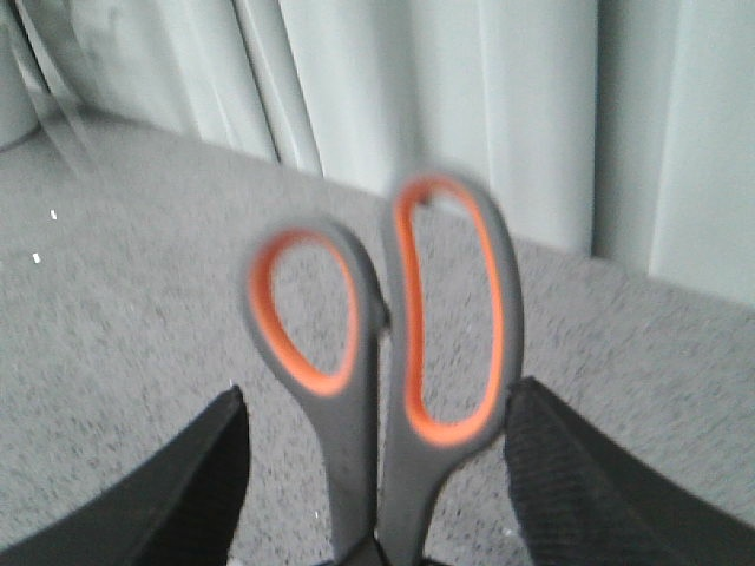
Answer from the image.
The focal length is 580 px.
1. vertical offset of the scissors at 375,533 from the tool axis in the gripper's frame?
down by 4.9 centimetres
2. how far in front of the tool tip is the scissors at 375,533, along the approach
2.2 centimetres
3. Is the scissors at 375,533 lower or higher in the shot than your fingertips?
lower
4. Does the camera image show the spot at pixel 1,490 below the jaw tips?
yes
